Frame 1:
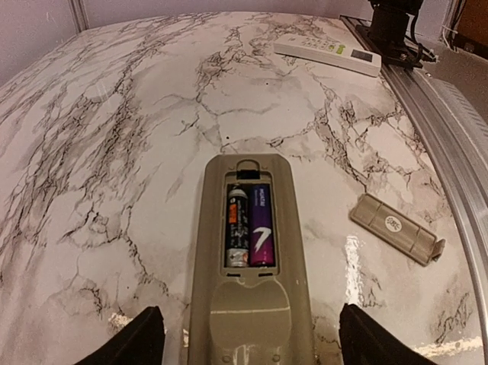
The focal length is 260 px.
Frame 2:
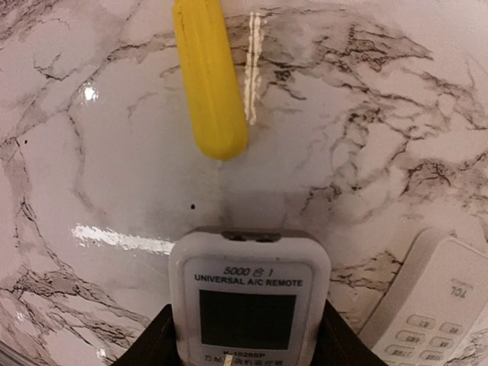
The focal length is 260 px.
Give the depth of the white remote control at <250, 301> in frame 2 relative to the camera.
The white remote control at <250, 301> in frame 2 sits about 0.071 m away.
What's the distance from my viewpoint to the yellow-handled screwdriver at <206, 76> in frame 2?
About 0.075 m from the camera.
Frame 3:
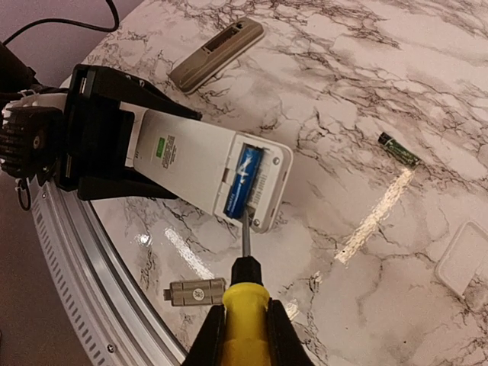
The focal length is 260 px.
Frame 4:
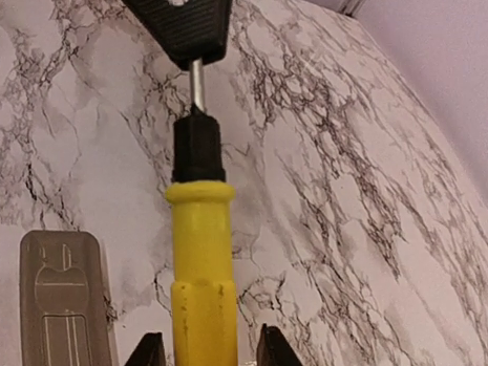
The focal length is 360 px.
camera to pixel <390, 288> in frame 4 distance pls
Approximately 0.316 m.
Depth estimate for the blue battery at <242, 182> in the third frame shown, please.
About 0.152 m.
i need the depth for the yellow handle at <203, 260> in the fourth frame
Close to 0.087 m.
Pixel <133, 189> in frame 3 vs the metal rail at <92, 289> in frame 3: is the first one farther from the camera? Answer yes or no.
No
